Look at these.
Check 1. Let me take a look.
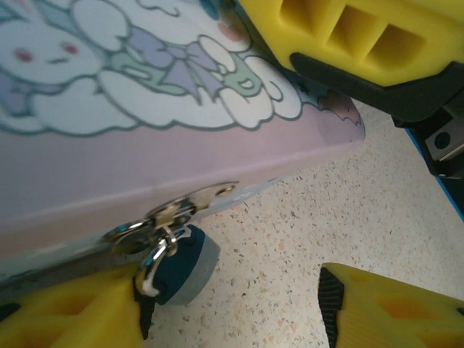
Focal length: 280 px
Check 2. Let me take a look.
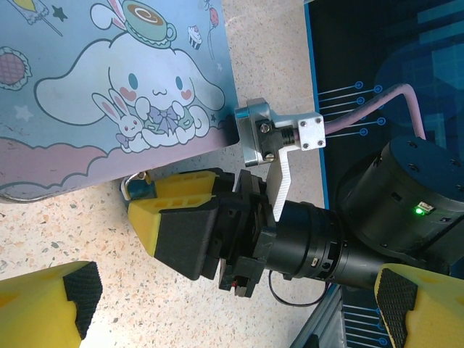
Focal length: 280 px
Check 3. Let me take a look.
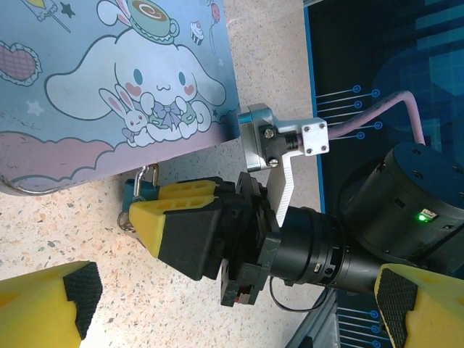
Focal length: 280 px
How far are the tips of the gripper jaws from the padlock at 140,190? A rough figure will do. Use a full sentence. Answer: Right now, the padlock at 140,190 is 5 inches from the gripper tips.
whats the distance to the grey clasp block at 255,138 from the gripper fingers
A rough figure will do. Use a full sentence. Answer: The gap between the jaw tips and the grey clasp block at 255,138 is about 4 inches.
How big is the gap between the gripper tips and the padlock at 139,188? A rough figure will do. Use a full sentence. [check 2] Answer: The padlock at 139,188 sits 5 inches from the gripper's fingertips.
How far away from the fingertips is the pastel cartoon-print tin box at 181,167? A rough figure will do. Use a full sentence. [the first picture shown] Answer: From the end effector fingertips to the pastel cartoon-print tin box at 181,167 it is 2 inches.
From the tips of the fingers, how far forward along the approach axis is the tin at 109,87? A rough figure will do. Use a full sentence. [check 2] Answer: The approach depth from the fingertips to the tin at 109,87 is about 3 inches.
